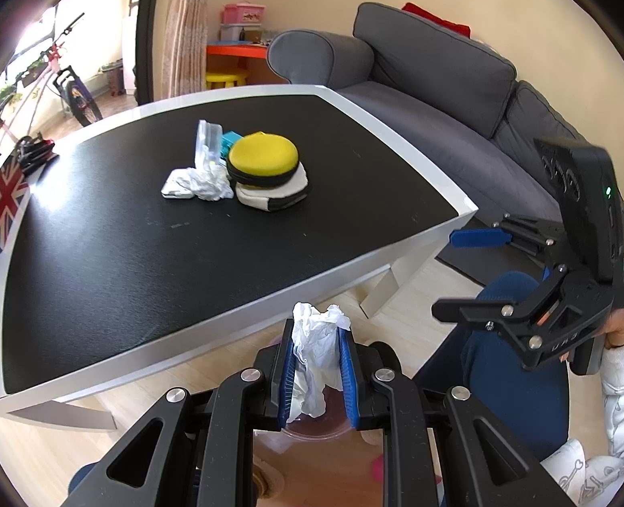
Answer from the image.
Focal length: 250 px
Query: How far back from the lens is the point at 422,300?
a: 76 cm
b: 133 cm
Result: a
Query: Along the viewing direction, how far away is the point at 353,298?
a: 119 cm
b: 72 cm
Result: b
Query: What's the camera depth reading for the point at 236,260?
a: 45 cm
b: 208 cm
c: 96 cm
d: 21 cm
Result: d
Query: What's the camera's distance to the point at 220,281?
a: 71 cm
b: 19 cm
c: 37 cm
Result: b
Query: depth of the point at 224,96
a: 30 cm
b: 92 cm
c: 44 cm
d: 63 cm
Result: c
